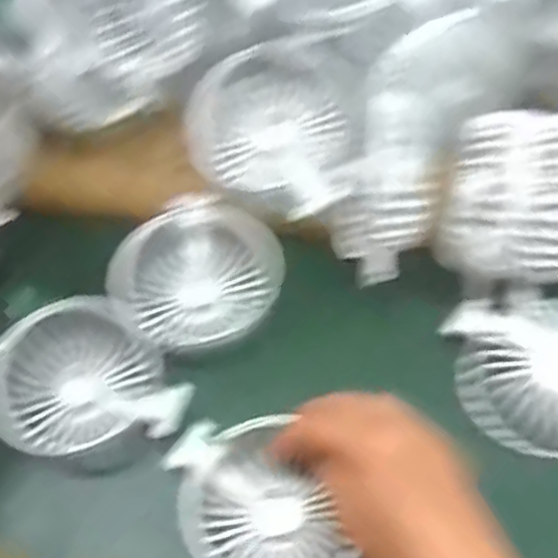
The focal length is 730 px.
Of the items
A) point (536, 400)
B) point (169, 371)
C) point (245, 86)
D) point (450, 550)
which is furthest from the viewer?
point (245, 86)

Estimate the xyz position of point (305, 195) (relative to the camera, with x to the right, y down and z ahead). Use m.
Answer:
(0.015, -0.047, 0.430)

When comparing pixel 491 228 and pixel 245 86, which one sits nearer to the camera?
pixel 491 228

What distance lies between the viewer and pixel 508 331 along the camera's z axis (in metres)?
0.40

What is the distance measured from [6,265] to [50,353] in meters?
0.06

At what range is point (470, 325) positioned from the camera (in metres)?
0.41

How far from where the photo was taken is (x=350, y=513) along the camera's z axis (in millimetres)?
323

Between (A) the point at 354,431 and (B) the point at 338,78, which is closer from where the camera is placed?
(A) the point at 354,431

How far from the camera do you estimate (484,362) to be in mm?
397

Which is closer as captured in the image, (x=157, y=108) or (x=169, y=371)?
(x=169, y=371)

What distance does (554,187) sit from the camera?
0.38 metres

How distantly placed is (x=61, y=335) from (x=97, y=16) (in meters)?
0.20

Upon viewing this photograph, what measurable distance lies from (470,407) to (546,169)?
13.0cm

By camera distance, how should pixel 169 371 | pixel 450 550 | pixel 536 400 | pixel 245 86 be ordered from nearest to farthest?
1. pixel 450 550
2. pixel 536 400
3. pixel 169 371
4. pixel 245 86

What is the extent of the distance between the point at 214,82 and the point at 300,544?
10.77 inches

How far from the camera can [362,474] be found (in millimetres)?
326

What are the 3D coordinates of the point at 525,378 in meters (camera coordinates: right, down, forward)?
(0.128, 0.053, 0.381)

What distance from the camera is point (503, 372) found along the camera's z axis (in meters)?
0.39

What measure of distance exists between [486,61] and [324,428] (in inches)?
9.26

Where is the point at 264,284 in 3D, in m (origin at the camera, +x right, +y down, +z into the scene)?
(-0.009, 0.005, 0.442)

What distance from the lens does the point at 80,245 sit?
465 millimetres

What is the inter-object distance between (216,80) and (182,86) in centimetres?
2.9

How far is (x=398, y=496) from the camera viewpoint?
31.7 cm
